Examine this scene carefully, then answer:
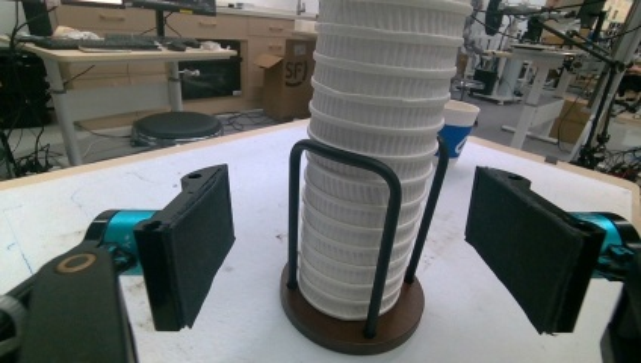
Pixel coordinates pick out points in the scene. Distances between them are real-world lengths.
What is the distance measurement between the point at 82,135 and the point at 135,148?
0.39 m

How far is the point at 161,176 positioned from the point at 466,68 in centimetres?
485.9

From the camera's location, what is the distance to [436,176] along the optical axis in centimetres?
21.5

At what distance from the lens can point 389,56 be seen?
5.73 inches

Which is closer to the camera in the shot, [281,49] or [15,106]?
[15,106]

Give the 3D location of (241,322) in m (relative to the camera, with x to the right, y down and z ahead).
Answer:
(-0.052, 0.095, 0.217)

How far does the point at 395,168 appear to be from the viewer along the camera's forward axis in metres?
0.17

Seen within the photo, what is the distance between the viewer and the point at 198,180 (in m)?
0.09

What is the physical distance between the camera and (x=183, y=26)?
2328 millimetres

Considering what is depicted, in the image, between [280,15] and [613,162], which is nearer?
[613,162]

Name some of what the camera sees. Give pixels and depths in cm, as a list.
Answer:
- single blue-and-white cup (457, 126): 46.7 cm

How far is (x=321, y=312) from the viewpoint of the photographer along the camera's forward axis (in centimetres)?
21.9

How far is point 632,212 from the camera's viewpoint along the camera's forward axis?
43.3 cm

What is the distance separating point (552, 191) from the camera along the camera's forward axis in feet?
1.54

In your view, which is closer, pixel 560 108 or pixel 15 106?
pixel 15 106

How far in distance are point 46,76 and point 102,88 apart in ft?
1.37

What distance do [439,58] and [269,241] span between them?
21.1 centimetres

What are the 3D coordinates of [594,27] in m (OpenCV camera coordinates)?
(2.302, -1.269, 2.716)
